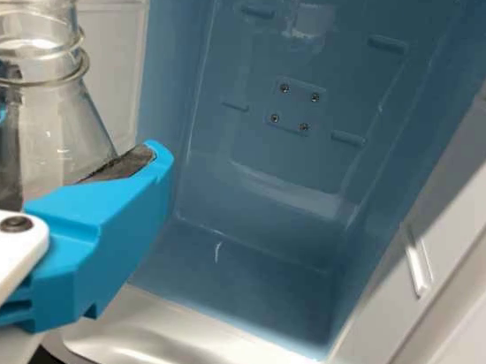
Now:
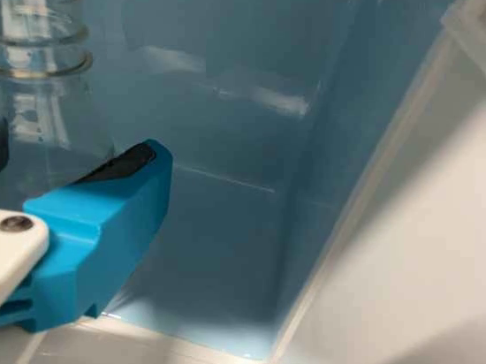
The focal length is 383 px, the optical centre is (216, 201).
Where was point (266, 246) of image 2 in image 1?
[320, 305]
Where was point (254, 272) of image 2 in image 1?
[314, 318]
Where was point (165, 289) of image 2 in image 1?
[266, 321]
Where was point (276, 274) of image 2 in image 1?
[327, 321]
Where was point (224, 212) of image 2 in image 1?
[294, 282]
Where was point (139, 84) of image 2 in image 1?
[250, 205]
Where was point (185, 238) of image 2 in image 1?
[273, 295]
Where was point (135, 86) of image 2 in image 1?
[248, 206]
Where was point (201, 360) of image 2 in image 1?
[289, 359]
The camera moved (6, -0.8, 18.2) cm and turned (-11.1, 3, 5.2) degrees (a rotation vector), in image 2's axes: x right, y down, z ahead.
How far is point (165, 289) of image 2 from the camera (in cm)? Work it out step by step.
In image 1: (266, 321)
Lens distortion: small
Corrected for the turn = (266, 321) rotated by (11.1, -3, -5.2) degrees = (251, 239)
Disparity in x = 251 - 165 = 86 px
Pixels from centre = 251 - 216 = 35 px
Depth = (focal length * move right - pixels from centre * move ahead) / disparity = (383 * 6 - 35 * 18.2) / 86 = (2298 - 637) / 86 = 1661 / 86 = 19.3 cm
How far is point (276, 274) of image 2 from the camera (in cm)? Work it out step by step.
In image 1: (327, 321)
Lens distortion: small
Corrected for the turn = (327, 321) rotated by (11.1, -3, -5.2) degrees = (308, 233)
Disparity in y = 233 - 274 = -41 px
Pixels from centre = 233 - 201 = 32 px
Depth = (focal length * move down - pixels from centre * move ahead) / disparity = (383 * (-0.8) - 32 * 18.2) / (-41) = (-306.4 - 582.4) / (-41) = -888.8 / (-41) = 21.7 cm
